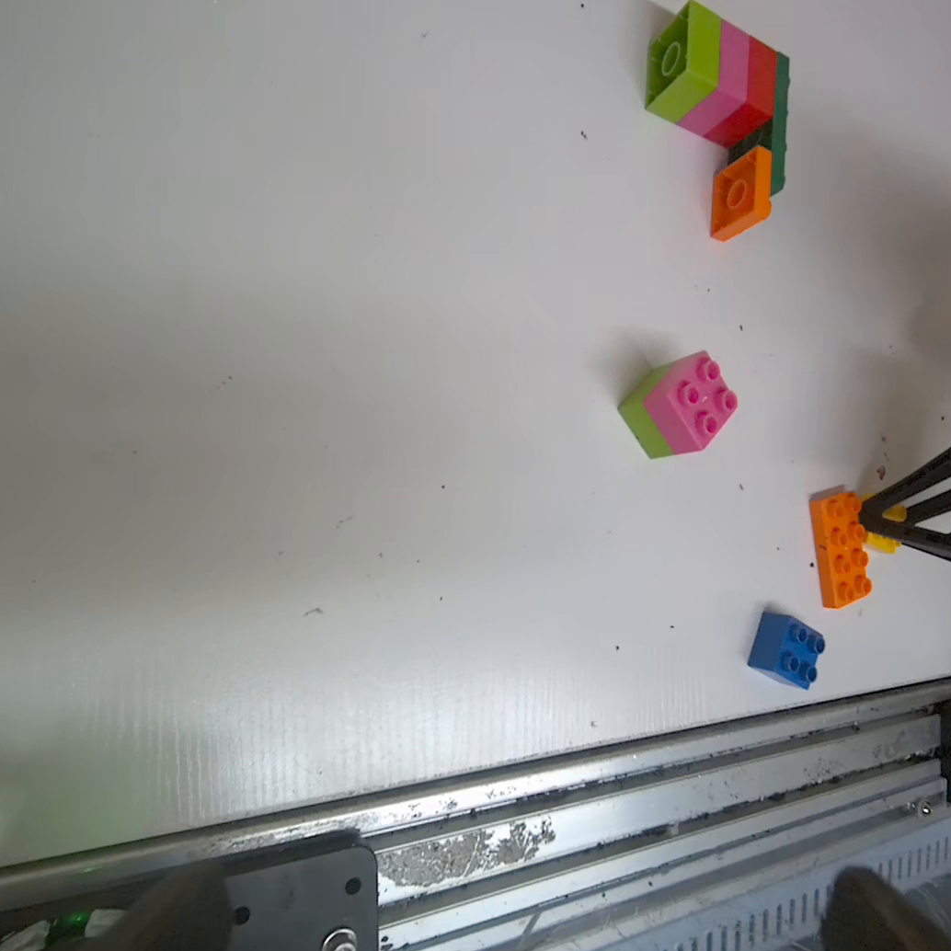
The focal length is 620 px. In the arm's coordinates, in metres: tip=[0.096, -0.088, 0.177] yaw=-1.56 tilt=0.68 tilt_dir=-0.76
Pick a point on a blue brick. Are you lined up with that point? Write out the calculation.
Blue brick: pixel (788, 650)
Where the gripper would land if lowered straight down: (314, 687)
Offset right in the picture ≈ 0.247 m
Offset up in the picture ≈ -0.004 m
Picture right, in the arm's axes = (cos(yaw), sin(yaw)) = (cos(-1.56), sin(-1.56)) = (0.011, -1.000)
Picture up, in the arm's axes = (-sin(yaw), cos(yaw)) = (1.000, 0.011)
Move = offset right × picture right + offset up × picture up = 0.247 × (0.011, -1.000) + (-0.004) × (1.000, 0.011) = (-0.001, -0.247) m
New position = tip + move = (0.096, -0.088) + (-0.001, -0.247) = (0.095, -0.335) m
Distance to move = √((-0.001)² + (-0.247)²) = 0.247 m
Lined up (within 0.02 m)? 0.247 ≥ 0.02, so no
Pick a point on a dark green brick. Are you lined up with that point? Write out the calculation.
Dark green brick: pixel (779, 103)
Where the gripper would land if lowered straight down: (314, 687)
Offset right in the picture ≈ 0.220 m
Offset up in the picture ≈ 0.261 m
Picture right, in the arm's axes = (cos(yaw), sin(yaw)) = (cos(-1.56), sin(-1.56)) = (0.011, -1.000)
Picture up, in the arm's axes = (-sin(yaw), cos(yaw)) = (1.000, 0.011)
Move = offset right × picture right + offset up × picture up = 0.220 × (0.011, -1.000) + 0.261 × (1.000, 0.011) = (0.263, -0.217) m
New position = tip + move = (0.096, -0.088) + (0.263, -0.217) = (0.359, -0.305) m
Distance to move = √(0.263² + (-0.217)²) = 0.341 m
Lined up (within 0.02 m)? 0.341 ≥ 0.02, so no
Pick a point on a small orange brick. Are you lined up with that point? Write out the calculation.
Small orange brick: pixel (742, 195)
Where the gripper would land if lowered straight down: (314, 687)
Offset right in the picture ≈ 0.209 m
Offset up in the picture ≈ 0.222 m
Picture right, in the arm's axes = (cos(yaw), sin(yaw)) = (cos(-1.56), sin(-1.56)) = (0.011, -1.000)
Picture up, in the arm's axes = (-sin(yaw), cos(yaw)) = (1.000, 0.011)
Move = offset right × picture right + offset up × picture up = 0.209 × (0.011, -1.000) + 0.222 × (1.000, 0.011) = (0.224, -0.207) m
New position = tip + move = (0.096, -0.088) + (0.224, -0.207) = (0.320, -0.295) m
Distance to move = √(0.224² + (-0.207)²) = 0.305 m
Lined up (within 0.02 m)? 0.305 ≥ 0.02, so no
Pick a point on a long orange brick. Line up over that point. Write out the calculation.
Long orange brick: pixel (843, 554)
Where the gripper would land if lowered straight down: (314, 687)
Offset right in the picture ≈ 0.310 m
Offset up in the picture ≈ 0.046 m
Picture right, in the arm's axes = (cos(yaw), sin(yaw)) = (cos(-1.56), sin(-1.56)) = (0.011, -1.000)
Picture up, in the arm's axes = (-sin(yaw), cos(yaw)) = (1.000, 0.011)
Move = offset right × picture right + offset up × picture up = 0.310 × (0.011, -1.000) + 0.046 × (1.000, 0.011) = (0.049, -0.309) m
New position = tip + move = (0.096, -0.088) + (0.049, -0.309) = (0.145, -0.397) m
Distance to move = √(0.049² + (-0.309)²) = 0.313 m
Lined up before moving (within 0.02 m)? 0.313 ≥ 0.02, so no
